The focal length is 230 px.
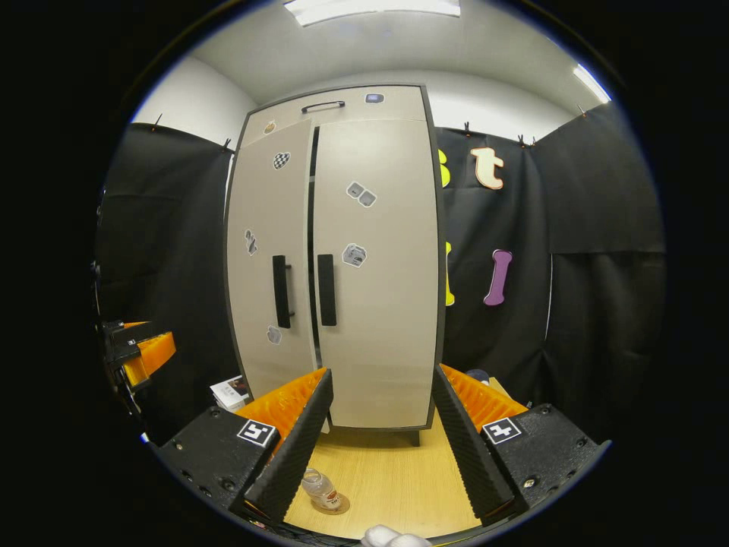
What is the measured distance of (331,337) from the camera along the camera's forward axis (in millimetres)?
437

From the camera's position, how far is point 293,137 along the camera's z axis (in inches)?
16.06

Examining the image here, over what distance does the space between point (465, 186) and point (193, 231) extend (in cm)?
117.1

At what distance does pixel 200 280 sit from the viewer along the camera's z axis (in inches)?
27.55

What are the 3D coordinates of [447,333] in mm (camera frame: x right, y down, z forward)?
(378, 304, 969)

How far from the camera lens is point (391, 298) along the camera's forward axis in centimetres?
42.4

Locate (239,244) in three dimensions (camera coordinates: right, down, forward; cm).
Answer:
(-28.0, -8.0, 45.4)

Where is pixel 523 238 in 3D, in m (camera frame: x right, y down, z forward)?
(0.768, -0.217, 0.903)

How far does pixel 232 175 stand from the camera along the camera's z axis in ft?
1.472

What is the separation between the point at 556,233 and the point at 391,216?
1.016 m

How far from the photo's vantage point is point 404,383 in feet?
1.428

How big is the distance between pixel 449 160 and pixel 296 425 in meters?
1.171

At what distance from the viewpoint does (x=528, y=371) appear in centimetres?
90.9

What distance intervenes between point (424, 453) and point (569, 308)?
3.208 ft

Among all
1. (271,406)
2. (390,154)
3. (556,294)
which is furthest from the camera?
(556,294)

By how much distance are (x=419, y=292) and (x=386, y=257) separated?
0.095m

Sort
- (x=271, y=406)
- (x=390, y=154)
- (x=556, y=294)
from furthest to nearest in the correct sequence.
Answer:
(x=556, y=294) → (x=390, y=154) → (x=271, y=406)

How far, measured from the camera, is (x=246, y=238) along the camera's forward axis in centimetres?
44.7

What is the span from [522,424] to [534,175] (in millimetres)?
1384

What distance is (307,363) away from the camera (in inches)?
17.05

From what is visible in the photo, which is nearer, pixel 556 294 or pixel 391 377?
pixel 391 377

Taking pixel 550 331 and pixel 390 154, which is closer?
pixel 390 154

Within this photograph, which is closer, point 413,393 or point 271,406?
point 271,406
